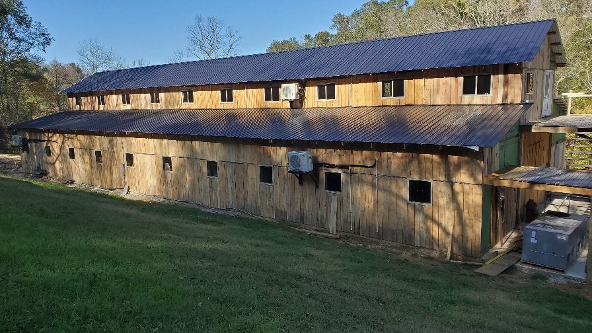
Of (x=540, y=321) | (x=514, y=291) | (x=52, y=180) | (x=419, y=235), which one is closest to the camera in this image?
(x=540, y=321)

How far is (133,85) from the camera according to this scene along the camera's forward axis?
95.3 feet

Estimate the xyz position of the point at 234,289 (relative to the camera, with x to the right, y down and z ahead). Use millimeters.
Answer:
(-1217, 2427, 8242)

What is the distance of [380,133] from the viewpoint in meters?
15.4

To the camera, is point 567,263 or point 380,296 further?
point 567,263

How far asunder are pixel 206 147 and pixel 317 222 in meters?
7.34

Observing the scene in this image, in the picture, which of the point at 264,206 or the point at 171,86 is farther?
the point at 171,86

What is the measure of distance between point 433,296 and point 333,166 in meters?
7.62

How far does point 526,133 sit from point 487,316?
10.9m

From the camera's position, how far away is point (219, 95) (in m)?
24.7

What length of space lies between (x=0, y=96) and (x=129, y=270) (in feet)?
151

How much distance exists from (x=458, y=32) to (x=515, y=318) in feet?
45.6

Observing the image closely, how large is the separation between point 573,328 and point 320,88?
1456cm

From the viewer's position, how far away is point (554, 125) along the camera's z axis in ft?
48.8

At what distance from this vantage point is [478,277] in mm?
12383

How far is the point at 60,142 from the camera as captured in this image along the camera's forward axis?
28797 millimetres

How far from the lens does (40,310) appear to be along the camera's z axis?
20.3 ft

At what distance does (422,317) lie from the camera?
849 centimetres

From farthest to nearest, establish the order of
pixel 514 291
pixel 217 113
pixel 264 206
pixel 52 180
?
pixel 52 180
pixel 217 113
pixel 264 206
pixel 514 291

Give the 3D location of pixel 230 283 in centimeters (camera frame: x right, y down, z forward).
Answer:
(-135, 242, 862)

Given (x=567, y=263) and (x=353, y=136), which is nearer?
(x=567, y=263)

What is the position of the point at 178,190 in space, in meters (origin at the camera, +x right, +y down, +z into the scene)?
(-6.35, 1.31, 22.66)

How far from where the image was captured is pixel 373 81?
18.7 metres
